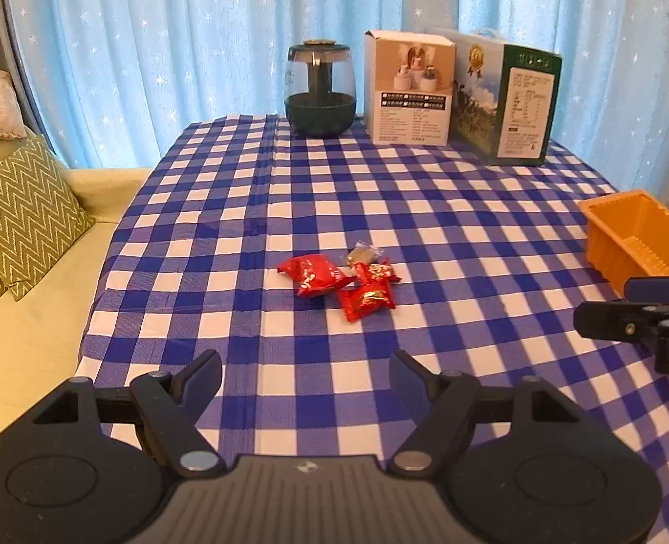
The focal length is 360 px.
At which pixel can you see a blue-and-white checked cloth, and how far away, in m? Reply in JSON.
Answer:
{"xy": [413, 213], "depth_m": 0.426}

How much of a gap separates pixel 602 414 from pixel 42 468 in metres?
0.346

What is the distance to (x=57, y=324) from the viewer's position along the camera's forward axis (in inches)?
26.91

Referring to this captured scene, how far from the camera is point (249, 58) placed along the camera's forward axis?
0.787m

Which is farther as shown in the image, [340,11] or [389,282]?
[340,11]

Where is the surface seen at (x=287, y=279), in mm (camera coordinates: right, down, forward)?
(-45, 7, 343)

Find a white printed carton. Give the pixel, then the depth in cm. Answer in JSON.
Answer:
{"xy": [408, 88], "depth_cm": 52.7}

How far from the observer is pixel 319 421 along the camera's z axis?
23.9cm

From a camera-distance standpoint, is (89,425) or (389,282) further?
(389,282)

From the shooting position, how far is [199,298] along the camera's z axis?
320mm

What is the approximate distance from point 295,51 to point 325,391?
52.3 cm

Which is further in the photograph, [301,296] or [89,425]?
[301,296]

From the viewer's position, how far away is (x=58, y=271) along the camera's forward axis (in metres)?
0.819

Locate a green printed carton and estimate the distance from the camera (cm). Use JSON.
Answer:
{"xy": [518, 105], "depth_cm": 47.3}

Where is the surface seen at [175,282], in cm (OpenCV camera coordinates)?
(-15.5, 1.0, 33.4)

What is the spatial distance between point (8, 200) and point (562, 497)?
3.841 feet

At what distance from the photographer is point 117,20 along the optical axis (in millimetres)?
717

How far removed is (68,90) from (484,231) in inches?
50.85

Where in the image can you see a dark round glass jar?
(320,90)

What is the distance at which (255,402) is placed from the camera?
9.73 inches

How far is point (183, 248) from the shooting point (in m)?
0.373
